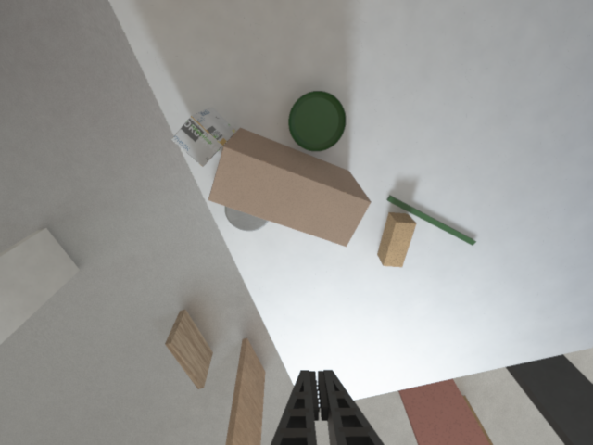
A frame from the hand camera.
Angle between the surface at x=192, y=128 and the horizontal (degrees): 0
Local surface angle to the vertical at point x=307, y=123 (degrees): 90
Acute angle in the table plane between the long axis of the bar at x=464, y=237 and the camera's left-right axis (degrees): 28
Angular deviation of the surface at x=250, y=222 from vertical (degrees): 90
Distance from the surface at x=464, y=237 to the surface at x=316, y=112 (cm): 39.8
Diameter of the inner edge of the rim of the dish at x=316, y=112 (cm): 9.4
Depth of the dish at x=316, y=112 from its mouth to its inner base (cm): 1.1
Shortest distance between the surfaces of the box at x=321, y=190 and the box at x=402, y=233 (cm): 11.1
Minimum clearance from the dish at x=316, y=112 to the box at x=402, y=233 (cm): 17.9
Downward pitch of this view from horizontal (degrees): 63
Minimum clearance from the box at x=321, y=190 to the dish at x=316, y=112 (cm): 0.9
